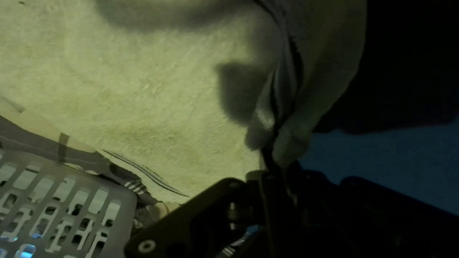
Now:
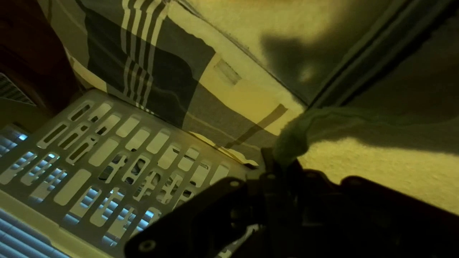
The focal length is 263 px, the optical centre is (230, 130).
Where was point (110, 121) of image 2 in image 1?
out of view
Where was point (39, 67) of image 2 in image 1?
out of view
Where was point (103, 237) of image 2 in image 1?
out of view
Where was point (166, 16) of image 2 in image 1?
out of view
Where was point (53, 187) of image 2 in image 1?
out of view
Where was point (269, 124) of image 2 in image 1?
[68, 142]
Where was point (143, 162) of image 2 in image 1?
out of view
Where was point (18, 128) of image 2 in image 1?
out of view
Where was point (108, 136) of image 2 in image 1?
out of view
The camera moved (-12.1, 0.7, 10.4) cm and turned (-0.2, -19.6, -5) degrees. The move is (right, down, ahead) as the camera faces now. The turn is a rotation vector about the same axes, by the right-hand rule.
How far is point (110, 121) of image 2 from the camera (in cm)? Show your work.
Same point in image 1: out of view, so can't triangulate
Estimated depth ≈ 49.7 cm
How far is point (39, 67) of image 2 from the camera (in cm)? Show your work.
Same point in image 1: out of view, so can't triangulate
Estimated depth ≈ 130.7 cm
